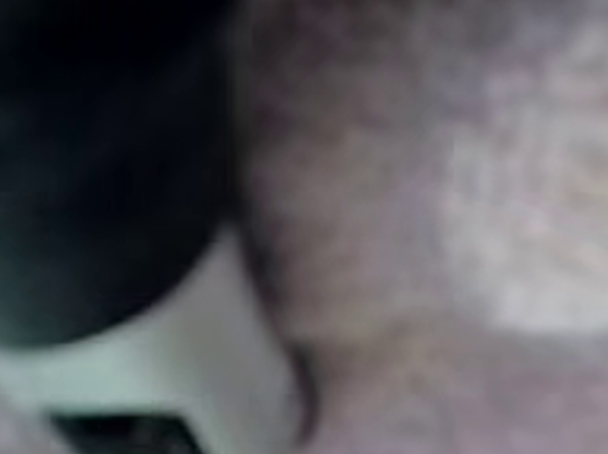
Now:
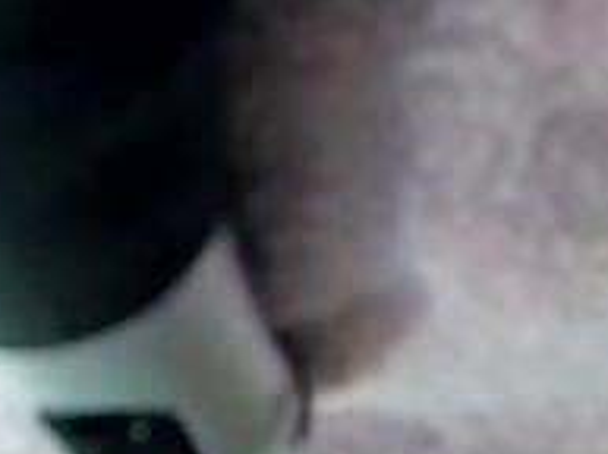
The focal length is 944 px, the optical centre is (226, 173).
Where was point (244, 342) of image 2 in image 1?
moved
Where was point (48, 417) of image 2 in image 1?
on the gripper
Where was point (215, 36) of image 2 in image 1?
on the gripper
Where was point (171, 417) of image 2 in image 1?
on the gripper
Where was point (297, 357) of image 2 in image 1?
on the gripper
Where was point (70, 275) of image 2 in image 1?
on the gripper
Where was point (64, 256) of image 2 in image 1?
on the gripper
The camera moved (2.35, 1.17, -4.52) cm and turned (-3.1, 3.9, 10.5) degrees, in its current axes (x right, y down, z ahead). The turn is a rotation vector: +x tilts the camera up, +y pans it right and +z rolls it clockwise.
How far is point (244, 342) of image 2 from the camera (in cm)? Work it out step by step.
Match in image 1: it moved, so can't triangulate
Depth: about 8.6 cm
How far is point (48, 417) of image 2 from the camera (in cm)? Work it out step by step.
Match in image 1: it moves with the camera, so can't triangulate
Depth: about 8.5 cm
